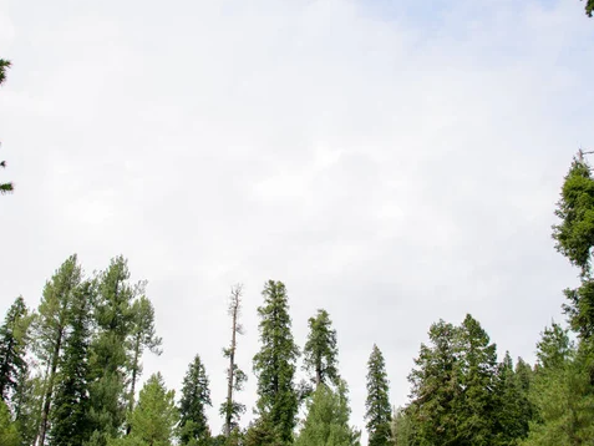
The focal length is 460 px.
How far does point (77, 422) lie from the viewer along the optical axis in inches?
1104

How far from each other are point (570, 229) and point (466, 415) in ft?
37.3

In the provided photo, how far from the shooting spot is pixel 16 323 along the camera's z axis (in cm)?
2904

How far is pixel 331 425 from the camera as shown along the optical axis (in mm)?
23386

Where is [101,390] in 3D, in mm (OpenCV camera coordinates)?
(-11979, 10240, 27835)

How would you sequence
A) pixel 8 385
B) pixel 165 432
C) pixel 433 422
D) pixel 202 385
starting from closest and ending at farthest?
1. pixel 165 432
2. pixel 433 422
3. pixel 8 385
4. pixel 202 385

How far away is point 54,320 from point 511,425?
28348 mm

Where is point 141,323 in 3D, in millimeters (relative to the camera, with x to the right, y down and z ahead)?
(-11037, 7085, 32334)

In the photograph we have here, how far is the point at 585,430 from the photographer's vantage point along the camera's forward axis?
17.6 metres

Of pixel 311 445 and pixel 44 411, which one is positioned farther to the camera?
pixel 44 411

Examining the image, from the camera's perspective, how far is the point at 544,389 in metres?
20.3

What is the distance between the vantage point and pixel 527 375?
62.8 meters

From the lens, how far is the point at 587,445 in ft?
56.8

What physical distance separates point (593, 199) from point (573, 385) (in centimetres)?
878

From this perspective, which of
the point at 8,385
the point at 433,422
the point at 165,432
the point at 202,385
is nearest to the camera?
the point at 165,432

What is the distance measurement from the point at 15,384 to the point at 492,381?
33.1m

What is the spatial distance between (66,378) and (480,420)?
2445cm

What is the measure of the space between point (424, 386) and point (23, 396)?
28.8 metres

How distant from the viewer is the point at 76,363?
29217 mm

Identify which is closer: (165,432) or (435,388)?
(165,432)

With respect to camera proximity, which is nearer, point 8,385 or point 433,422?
point 433,422

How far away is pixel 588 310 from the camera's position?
21096mm

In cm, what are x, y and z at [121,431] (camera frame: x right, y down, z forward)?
(-1044, 1237, 2705)
